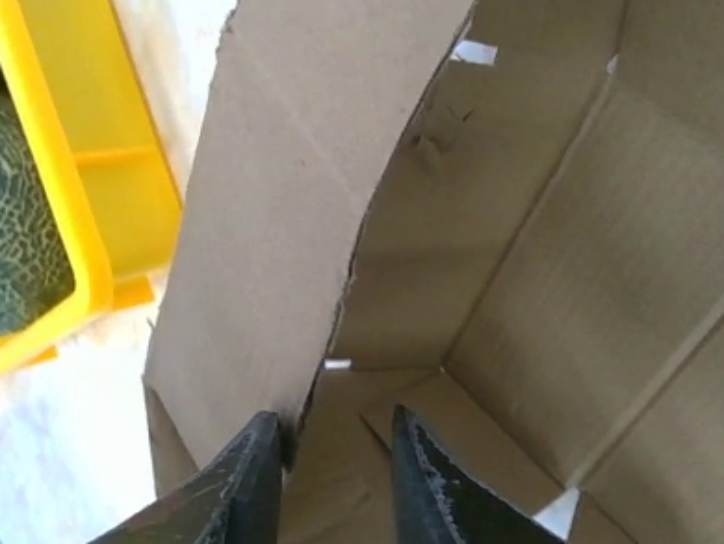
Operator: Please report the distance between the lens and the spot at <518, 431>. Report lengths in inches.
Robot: Depth: 8.9in.
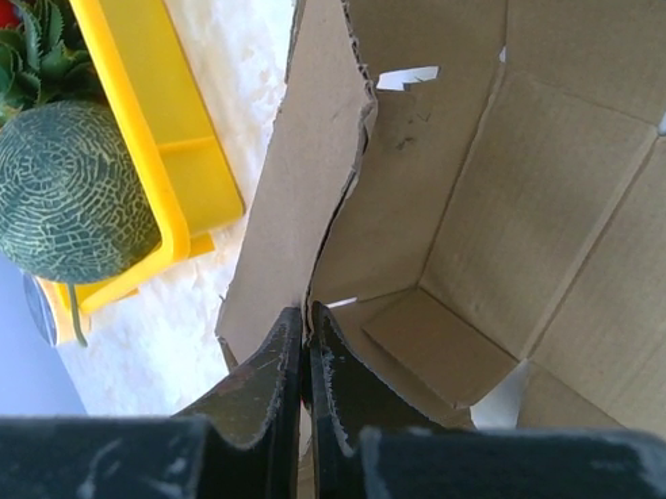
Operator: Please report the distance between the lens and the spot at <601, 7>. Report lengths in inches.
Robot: Depth: 6.3in.
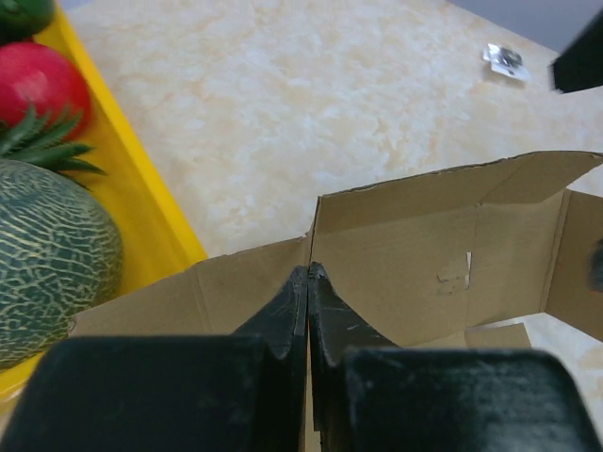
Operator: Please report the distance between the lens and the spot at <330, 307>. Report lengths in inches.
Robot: Depth: 3.8in.
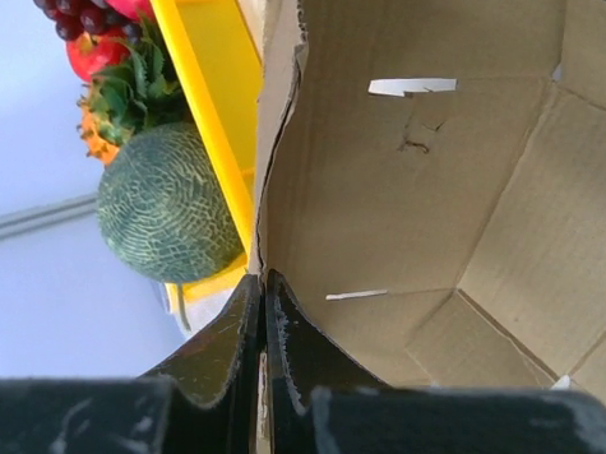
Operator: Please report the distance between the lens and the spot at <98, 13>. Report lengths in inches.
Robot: Depth: 15.3in.
